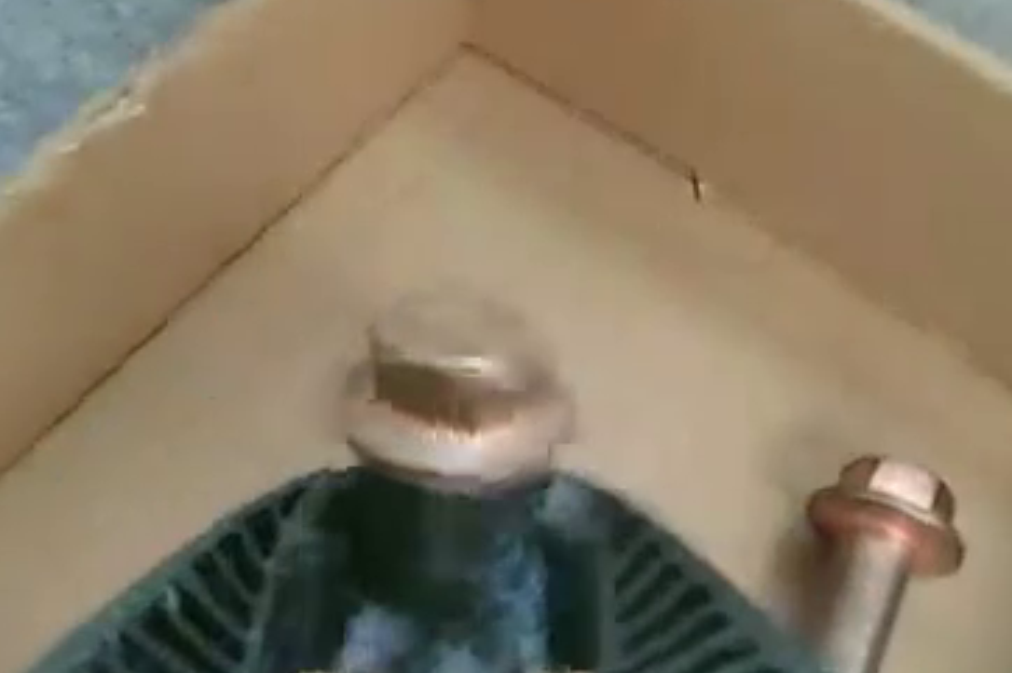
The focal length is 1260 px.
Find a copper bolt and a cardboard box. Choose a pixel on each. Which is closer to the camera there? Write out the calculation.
Copper bolt: at (887, 515), depth: about 16.5 cm
Cardboard box: at (806, 238), depth: about 20.3 cm
Comparison: 16.5 < 20.3
Closer to the camera: copper bolt
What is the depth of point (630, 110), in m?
0.210
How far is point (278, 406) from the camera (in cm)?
18.5
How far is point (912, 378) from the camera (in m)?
0.196
